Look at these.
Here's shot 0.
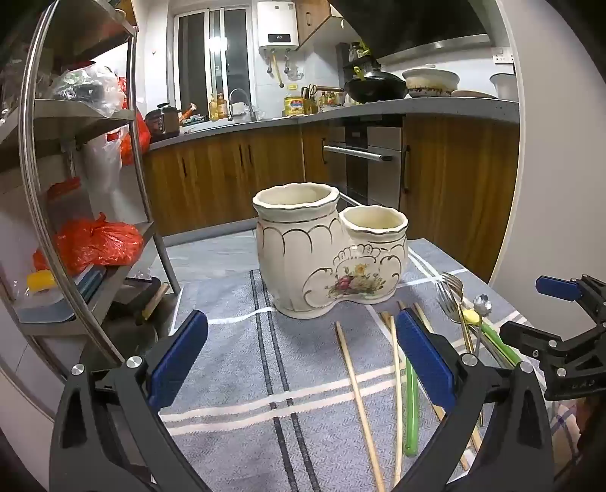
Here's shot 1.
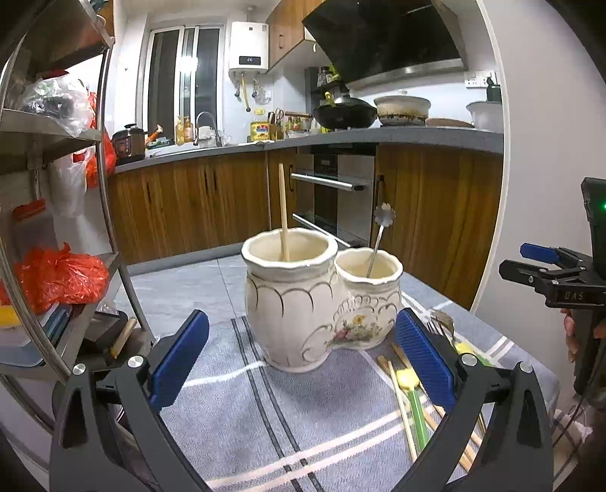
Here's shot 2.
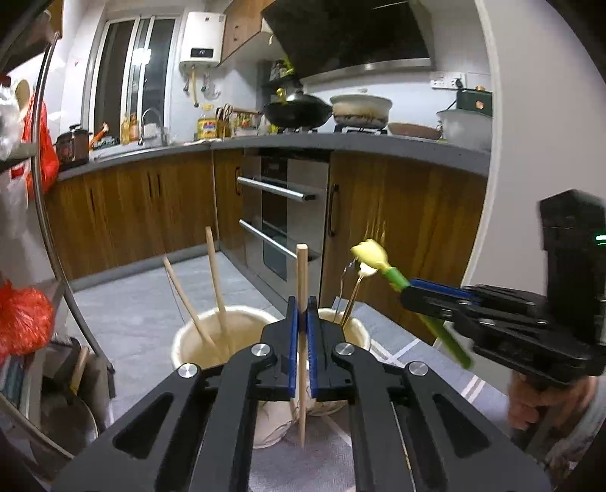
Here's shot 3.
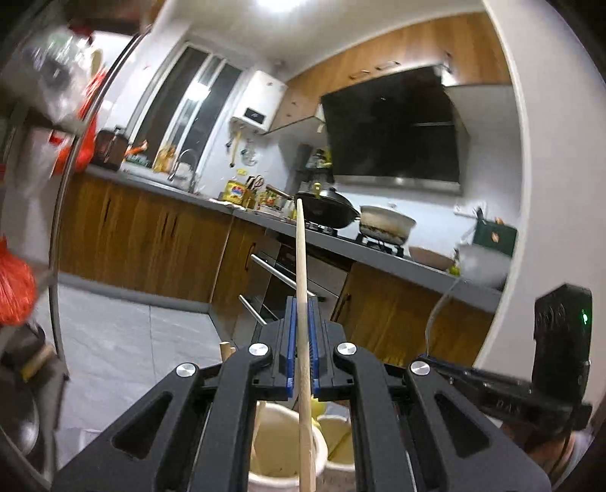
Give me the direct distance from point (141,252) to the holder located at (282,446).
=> 1433 millimetres
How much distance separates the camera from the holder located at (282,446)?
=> 148 millimetres
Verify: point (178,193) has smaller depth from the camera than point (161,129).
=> yes
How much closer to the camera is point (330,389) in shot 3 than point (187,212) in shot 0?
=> 1454 millimetres
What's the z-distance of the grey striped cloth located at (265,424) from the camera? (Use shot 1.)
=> 163 millimetres
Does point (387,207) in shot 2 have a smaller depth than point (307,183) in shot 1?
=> yes
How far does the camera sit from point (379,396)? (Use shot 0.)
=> 161 millimetres
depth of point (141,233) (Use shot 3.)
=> 1175 millimetres
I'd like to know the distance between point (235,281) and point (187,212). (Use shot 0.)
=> 1435 millimetres
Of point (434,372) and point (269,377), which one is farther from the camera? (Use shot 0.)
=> point (269,377)
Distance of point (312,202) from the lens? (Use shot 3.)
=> 1116 millimetres
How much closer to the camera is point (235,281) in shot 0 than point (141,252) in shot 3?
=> 884 millimetres
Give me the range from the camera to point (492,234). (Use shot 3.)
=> 597 millimetres
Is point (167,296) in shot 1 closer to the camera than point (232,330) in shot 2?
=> no
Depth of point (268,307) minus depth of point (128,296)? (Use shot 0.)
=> -404 millimetres
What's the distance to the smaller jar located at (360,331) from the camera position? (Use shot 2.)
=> 207 millimetres
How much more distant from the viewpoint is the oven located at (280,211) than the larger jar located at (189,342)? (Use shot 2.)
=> 718 millimetres
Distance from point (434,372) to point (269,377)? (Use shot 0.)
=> 162 millimetres
